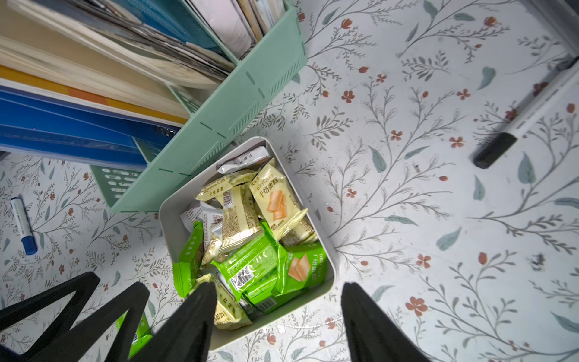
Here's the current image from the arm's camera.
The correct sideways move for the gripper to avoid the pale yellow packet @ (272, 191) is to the right.
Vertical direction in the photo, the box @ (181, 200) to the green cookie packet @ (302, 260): down.
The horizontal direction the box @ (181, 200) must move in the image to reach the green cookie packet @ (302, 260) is right.
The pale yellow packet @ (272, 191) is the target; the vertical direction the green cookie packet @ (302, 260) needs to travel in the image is up.
